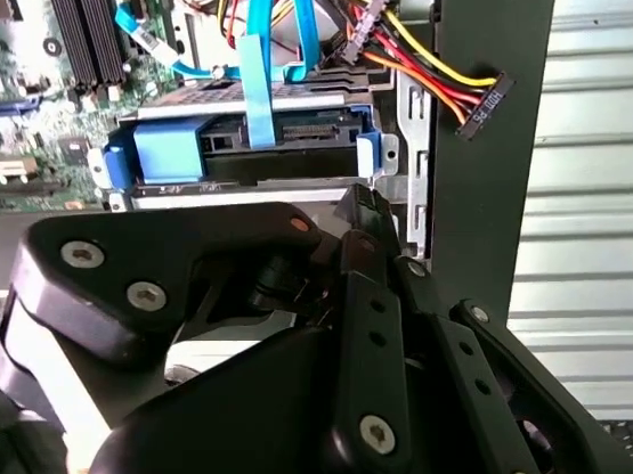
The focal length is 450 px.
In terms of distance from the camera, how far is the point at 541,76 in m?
0.152

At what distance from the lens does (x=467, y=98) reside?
5.88 inches

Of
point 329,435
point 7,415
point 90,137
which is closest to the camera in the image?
point 329,435

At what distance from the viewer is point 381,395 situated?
7.1cm

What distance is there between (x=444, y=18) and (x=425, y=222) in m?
0.077

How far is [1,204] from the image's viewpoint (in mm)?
372

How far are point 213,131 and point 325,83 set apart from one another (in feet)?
0.233

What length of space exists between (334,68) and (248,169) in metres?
0.119

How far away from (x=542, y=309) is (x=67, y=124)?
424 mm

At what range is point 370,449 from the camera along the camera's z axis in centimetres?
6.1

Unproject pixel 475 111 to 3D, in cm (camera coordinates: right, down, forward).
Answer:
(5.1, -4.1, 14.5)

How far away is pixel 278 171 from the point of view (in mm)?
197

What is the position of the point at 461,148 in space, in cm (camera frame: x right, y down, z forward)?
(5.4, -3.3, 16.6)

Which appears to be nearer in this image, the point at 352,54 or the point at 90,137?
the point at 352,54

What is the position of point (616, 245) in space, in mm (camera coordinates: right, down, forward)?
(252, 7, 369)

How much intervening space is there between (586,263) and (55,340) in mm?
413

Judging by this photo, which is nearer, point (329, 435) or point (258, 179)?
point (329, 435)

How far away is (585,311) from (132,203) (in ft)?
1.282

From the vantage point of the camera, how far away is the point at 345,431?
0.062 m

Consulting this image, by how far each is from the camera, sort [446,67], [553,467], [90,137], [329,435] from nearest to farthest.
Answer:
[329,435] → [553,467] → [446,67] → [90,137]

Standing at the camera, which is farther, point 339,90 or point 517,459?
point 339,90

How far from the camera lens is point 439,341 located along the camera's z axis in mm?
95

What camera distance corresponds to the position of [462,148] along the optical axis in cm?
16.6
